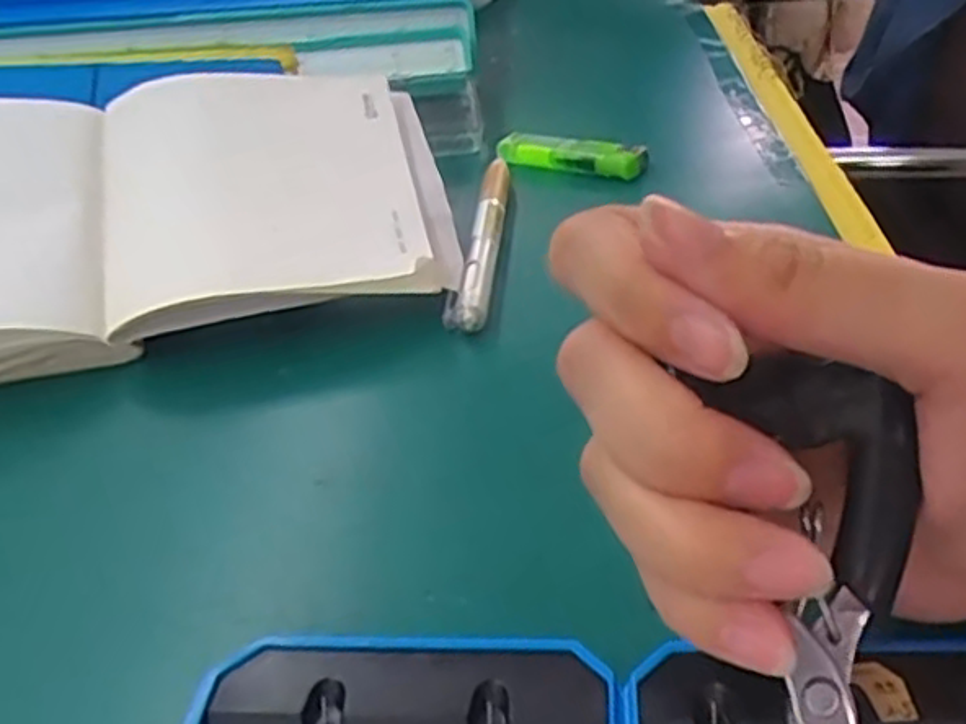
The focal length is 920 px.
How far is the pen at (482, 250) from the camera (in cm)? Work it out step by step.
Opposite edges: (497, 157), (462, 332)
True size parallel to the image plane ~ 7.2 cm
Size in pixels = sqrt((497 - 462)**2 + (332 - 157)**2) = 178 px
Distance = focal length * true size / size in pixels = 920 * 7.2 / 178 = 37.2 cm
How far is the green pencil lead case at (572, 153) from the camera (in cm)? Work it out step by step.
Opposite edges: (496, 145), (647, 165)
True size parallel to the image plane ~ 6.9 cm
Size in pixels = sqrt((647 - 496)**2 + (165 - 145)**2) = 152 px
Distance = focal length * true size / size in pixels = 920 * 6.9 / 152 = 41.8 cm
